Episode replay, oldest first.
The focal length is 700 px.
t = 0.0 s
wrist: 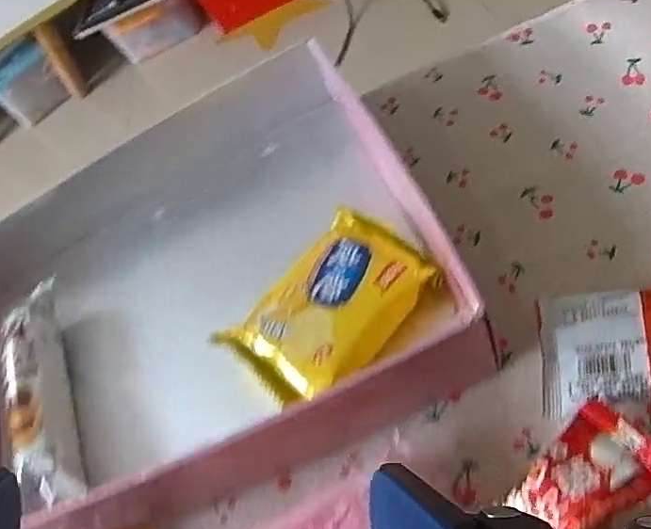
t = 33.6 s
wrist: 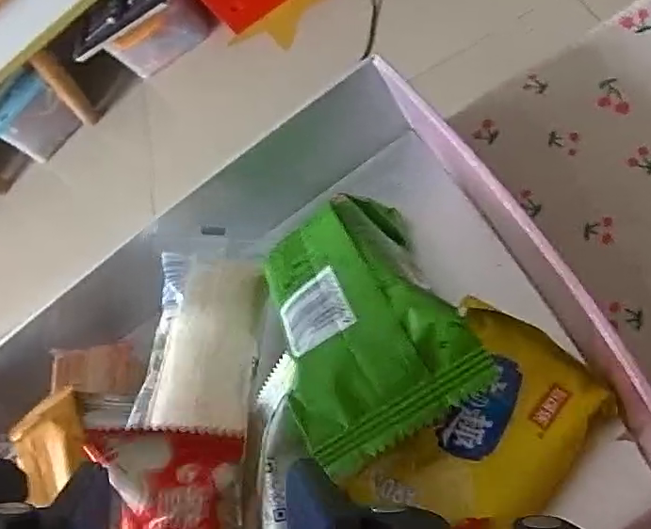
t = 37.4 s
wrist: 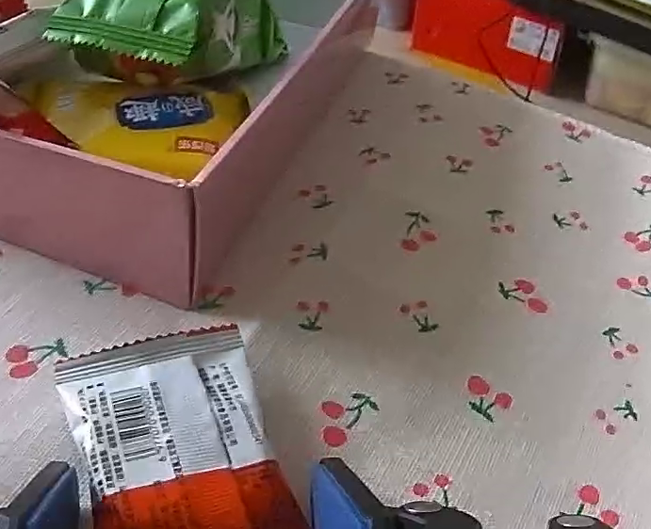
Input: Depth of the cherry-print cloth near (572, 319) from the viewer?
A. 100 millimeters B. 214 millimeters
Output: B. 214 millimeters
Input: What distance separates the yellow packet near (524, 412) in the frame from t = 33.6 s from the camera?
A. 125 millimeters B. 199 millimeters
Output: B. 199 millimeters
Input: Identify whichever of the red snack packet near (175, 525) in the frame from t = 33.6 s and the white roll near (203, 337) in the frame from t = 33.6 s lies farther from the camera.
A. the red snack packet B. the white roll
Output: B. the white roll
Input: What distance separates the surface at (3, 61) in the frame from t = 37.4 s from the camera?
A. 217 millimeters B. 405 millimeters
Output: A. 217 millimeters
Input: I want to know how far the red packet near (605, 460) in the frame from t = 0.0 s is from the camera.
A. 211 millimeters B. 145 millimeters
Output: A. 211 millimeters
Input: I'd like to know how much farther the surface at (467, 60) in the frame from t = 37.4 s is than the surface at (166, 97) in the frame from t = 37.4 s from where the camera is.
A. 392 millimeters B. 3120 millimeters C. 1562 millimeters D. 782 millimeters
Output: D. 782 millimeters
